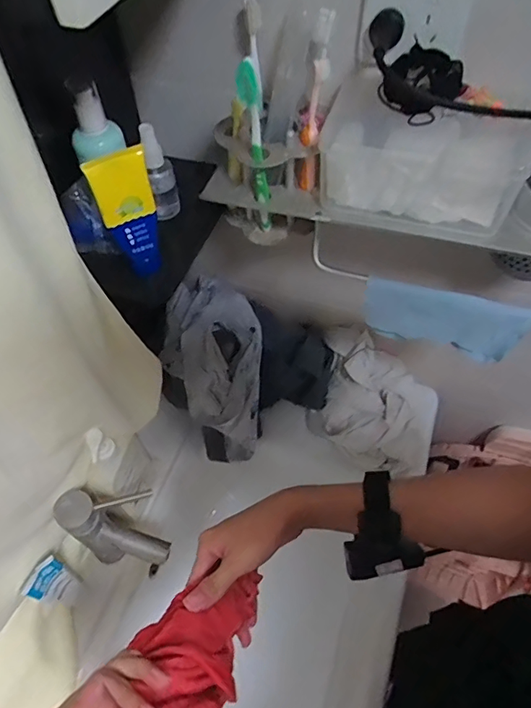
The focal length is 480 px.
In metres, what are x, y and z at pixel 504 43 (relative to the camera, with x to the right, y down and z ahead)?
(0.181, -0.236, 0.378)

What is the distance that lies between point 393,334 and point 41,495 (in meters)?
0.428

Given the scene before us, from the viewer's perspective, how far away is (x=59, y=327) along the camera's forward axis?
41.8 cm

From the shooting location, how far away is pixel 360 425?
2.389 ft

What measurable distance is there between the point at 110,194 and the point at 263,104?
0.662ft

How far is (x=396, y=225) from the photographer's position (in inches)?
17.94

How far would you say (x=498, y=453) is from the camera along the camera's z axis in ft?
2.699

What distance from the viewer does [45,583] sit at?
0.540 metres

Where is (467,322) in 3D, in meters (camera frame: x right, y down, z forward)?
(0.201, -0.031, 0.488)

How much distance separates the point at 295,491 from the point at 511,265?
1.004 feet

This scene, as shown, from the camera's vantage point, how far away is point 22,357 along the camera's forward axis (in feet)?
1.292

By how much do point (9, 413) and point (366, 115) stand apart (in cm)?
42.9

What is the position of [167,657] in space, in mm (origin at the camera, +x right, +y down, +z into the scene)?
(-73, 227, 349)

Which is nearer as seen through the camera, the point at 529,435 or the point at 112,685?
the point at 112,685

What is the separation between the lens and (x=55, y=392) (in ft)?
1.504

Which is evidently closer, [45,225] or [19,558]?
[45,225]

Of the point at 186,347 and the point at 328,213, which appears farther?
the point at 186,347

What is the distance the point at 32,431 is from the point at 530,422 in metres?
0.720

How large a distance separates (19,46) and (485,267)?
1.584 feet

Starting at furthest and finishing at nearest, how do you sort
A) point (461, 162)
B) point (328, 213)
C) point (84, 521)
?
point (84, 521)
point (328, 213)
point (461, 162)

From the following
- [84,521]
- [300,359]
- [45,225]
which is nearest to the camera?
[45,225]

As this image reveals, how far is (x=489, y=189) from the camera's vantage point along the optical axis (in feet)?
1.458

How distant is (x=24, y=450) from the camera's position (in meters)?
0.452
